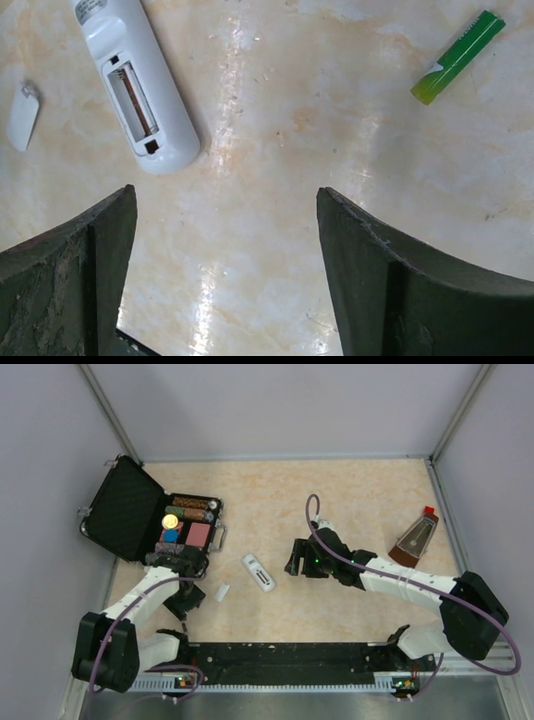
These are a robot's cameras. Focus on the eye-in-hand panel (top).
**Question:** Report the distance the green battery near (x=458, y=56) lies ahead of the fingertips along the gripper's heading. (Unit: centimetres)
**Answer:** Approximately 5.2 centimetres.

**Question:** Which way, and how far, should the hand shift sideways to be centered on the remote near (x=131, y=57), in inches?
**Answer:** Left by 2.2 inches.

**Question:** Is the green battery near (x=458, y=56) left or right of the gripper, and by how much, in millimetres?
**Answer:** Right by 96 millimetres.

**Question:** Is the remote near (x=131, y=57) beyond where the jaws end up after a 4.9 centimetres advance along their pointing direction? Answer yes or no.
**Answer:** Yes.

